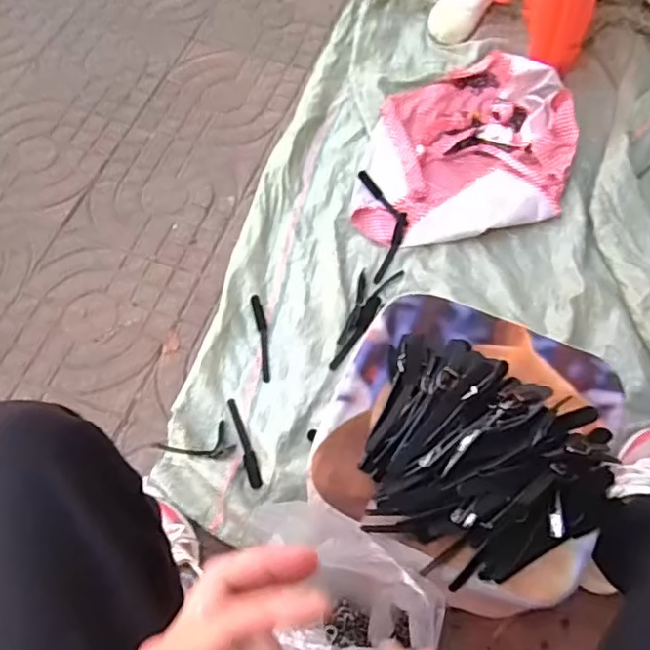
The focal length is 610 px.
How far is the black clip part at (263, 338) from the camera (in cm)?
89.5
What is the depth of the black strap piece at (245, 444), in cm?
83.2
